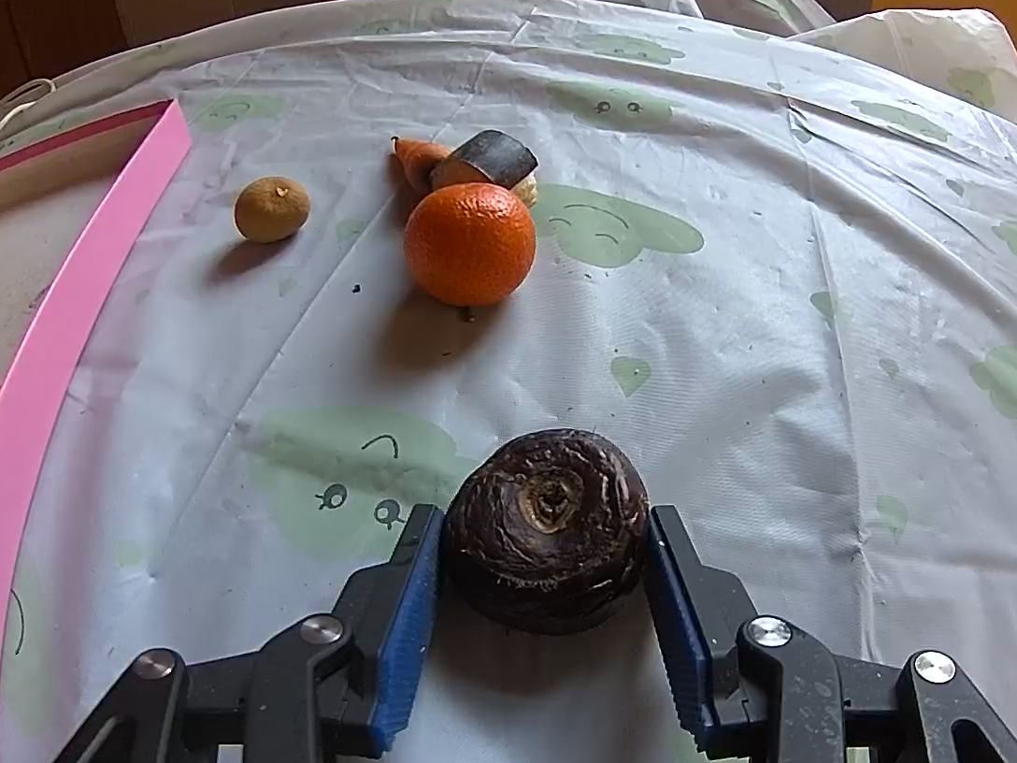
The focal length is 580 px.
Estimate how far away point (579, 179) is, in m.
0.222
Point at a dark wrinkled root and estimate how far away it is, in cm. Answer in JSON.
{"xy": [546, 540], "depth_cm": 10.7}
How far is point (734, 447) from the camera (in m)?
0.144
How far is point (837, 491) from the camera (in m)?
0.134
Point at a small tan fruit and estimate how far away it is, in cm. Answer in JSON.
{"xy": [272, 209], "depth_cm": 18.7}
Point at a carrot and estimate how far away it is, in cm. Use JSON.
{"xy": [419, 152], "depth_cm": 20.8}
